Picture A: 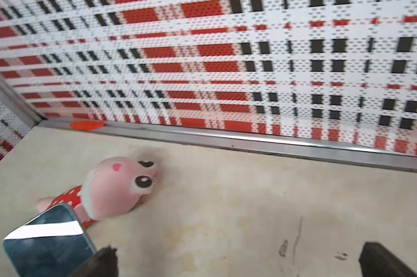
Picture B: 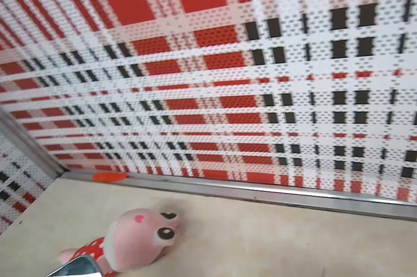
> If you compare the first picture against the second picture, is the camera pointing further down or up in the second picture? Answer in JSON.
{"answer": "up"}
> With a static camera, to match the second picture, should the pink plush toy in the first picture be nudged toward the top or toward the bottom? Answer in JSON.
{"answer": "toward the bottom"}
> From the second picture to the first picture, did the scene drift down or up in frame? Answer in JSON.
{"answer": "up"}
